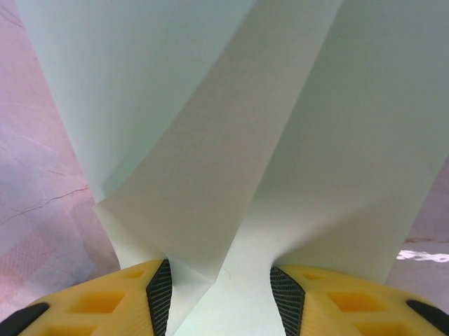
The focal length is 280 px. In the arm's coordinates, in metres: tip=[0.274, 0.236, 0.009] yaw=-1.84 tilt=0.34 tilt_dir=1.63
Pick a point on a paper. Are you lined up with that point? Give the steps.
Paper: pixel (340, 185)
Where the gripper would land: (227, 267)
Offset right in the image: about 0.028 m
Offset up in the image: about 0.041 m
Image right, in the arm's axes = (cos(yaw), sin(yaw)) = (cos(-1.84), sin(-1.84)) = (-0.266, -0.964)
Image up, in the arm's axes = (-sin(yaw), cos(yaw)) = (0.964, -0.266)
Move = offset right * image right + offset up * image up = 0.028 * (-0.266, -0.964) + 0.041 * (0.964, -0.266) = (0.032, -0.038) m
Target = tip + move = (0.274, 0.236) + (0.032, -0.038) = (0.306, 0.198) m
Length of the move = sqrt(0.032^2 + (-0.038)^2) = 0.050 m
Lined up (within 0.02 m)? 0.050 >= 0.02, so no
